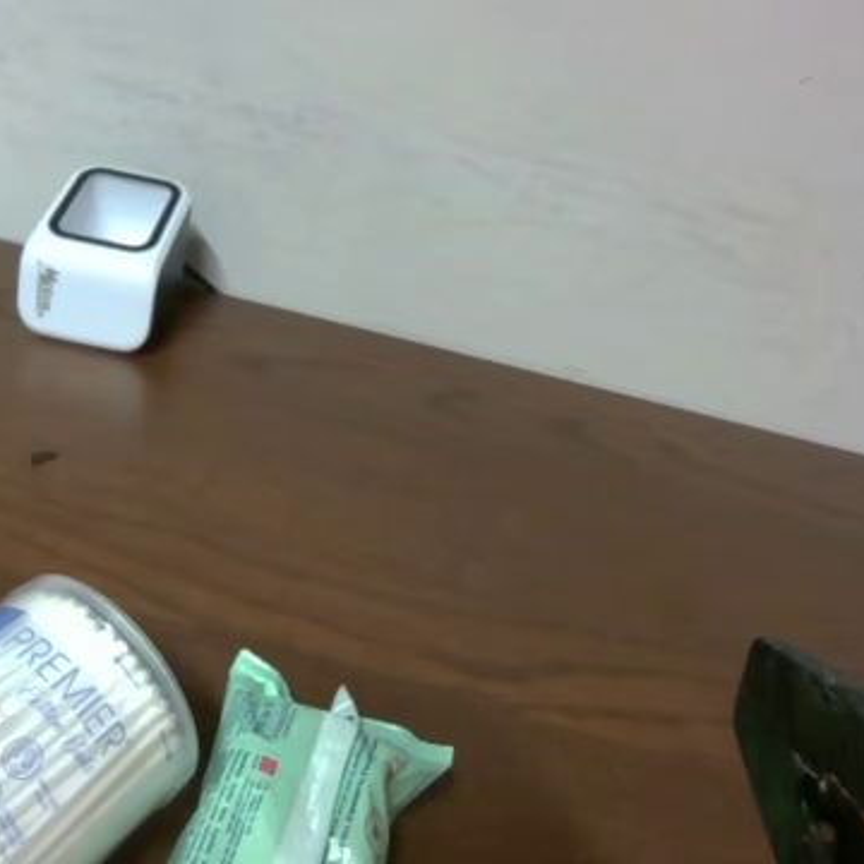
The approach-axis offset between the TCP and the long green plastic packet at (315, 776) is 10.0 centimeters.
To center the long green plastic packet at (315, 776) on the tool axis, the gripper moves 0.5 centimeters left and 12.4 centimeters down.
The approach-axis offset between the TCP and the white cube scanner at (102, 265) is 40.8 centimeters.
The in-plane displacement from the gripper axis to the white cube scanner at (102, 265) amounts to 14.5 centimeters left and 3.7 centimeters down.
